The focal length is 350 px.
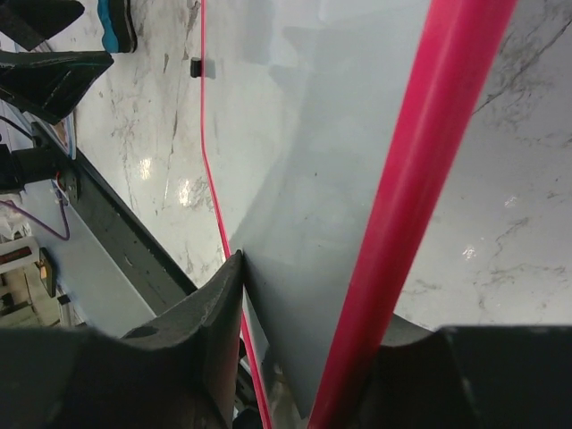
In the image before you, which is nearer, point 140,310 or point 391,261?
point 391,261

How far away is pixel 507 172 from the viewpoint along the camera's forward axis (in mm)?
190

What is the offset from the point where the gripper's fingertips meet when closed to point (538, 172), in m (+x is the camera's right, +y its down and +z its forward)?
(0.135, -0.043, 0.032)

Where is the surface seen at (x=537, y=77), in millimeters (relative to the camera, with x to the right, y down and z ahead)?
(124, -68, 170)

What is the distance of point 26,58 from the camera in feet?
0.967

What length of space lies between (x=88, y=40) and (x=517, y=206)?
519 millimetres

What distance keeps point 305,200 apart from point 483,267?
0.554 feet

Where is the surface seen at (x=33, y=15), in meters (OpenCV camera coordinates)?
(-0.255, -0.203, 0.351)

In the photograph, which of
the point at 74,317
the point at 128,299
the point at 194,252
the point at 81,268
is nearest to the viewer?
the point at 194,252

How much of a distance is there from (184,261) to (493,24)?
458mm

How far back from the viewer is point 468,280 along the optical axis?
22.2 cm

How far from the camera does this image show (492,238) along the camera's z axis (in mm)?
205

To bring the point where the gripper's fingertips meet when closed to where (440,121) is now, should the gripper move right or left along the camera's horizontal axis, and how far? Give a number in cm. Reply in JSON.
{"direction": "right", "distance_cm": 2.4}

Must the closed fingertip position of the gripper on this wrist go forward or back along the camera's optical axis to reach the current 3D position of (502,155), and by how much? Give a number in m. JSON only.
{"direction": "forward", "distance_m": 0.040}

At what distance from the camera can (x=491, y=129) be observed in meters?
0.189

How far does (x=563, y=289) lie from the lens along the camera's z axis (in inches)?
7.44

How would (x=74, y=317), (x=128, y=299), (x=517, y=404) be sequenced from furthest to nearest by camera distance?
(x=74, y=317)
(x=128, y=299)
(x=517, y=404)

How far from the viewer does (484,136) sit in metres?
0.192

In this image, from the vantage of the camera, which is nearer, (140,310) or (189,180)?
(189,180)

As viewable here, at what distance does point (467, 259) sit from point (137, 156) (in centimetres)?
41.0

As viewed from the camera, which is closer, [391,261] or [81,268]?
[391,261]

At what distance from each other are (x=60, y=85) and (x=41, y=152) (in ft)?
1.348

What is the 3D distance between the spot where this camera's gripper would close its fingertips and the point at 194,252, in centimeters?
31.2

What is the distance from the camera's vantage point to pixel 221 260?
1.330ft

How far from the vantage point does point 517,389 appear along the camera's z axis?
0.031 metres

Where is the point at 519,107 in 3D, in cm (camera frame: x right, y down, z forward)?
(12.1, -5.5, 17.8)

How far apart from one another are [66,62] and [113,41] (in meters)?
0.079
